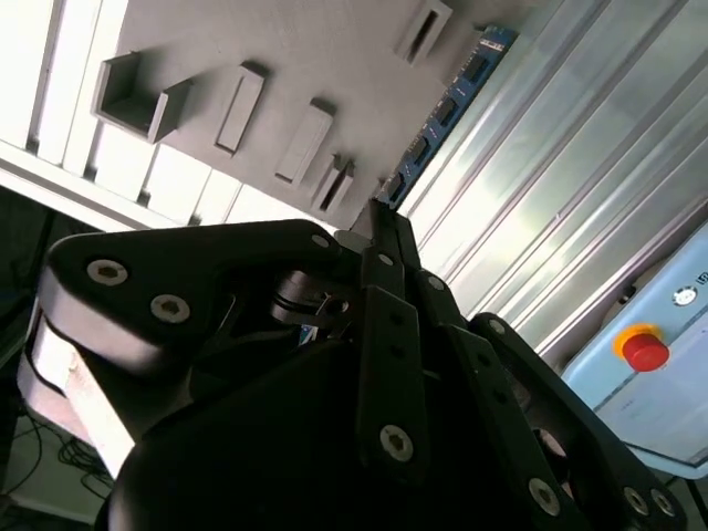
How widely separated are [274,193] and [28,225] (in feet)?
3.98

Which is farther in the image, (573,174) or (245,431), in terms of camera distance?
(573,174)

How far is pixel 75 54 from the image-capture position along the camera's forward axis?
0.889 ft

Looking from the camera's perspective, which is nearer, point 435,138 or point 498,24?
point 435,138

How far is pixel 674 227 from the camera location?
0.33 metres

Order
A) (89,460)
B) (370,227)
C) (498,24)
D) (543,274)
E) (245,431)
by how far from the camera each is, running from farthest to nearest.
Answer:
1. (89,460)
2. (543,274)
3. (498,24)
4. (370,227)
5. (245,431)

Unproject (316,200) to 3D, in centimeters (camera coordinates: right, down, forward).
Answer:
(-2.4, -4.1, 29.2)

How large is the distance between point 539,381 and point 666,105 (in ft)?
0.90

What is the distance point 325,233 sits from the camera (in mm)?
117

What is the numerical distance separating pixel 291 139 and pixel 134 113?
9.5 centimetres

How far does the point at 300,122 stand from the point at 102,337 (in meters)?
0.23

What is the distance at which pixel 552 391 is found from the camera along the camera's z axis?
0.10 meters

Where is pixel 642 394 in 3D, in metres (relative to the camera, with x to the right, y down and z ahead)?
(0.252, 0.115, 0.377)

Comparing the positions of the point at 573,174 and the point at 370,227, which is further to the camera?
the point at 573,174

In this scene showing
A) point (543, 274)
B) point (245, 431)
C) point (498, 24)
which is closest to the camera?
point (245, 431)

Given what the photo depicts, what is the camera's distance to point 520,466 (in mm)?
70

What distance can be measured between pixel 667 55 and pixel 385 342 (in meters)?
0.30

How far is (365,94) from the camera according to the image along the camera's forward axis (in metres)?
0.28

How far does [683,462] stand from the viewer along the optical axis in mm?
433

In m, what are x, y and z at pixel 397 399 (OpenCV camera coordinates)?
(0.008, 0.023, 0.074)

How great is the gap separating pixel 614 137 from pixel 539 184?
5.6cm

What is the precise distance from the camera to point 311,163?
0.979ft

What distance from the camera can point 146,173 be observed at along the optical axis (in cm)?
31.3
